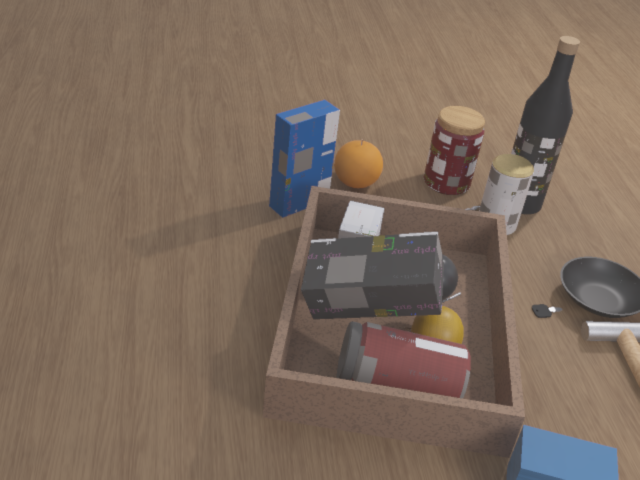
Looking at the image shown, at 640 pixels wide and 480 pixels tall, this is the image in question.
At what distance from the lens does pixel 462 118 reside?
133.7 cm

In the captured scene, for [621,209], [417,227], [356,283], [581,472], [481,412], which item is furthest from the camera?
[621,209]

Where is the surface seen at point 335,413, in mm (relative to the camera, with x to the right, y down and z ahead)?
(18, 206, 952)

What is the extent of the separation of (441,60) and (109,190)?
0.874 metres

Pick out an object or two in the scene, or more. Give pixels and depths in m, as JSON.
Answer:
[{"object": "bottle", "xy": [546, 124], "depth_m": 1.266}, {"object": "jar", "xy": [454, 150], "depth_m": 1.335}]

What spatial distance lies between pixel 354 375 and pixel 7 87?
97.6cm

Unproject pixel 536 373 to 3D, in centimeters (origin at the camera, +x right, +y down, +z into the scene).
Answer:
(29.1, 17.9, 107.7)

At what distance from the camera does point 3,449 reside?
90.1 cm

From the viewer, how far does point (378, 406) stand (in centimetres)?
93.5

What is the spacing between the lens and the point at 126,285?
1.134 m

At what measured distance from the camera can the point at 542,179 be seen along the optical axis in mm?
1330

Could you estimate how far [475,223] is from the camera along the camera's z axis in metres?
1.232

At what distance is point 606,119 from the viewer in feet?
5.510

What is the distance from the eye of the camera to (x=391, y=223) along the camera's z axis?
1.251 m

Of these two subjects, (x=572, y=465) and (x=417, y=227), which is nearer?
(x=572, y=465)

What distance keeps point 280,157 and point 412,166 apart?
316 mm

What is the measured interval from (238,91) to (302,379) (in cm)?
84.2

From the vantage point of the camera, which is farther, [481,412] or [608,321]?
[608,321]
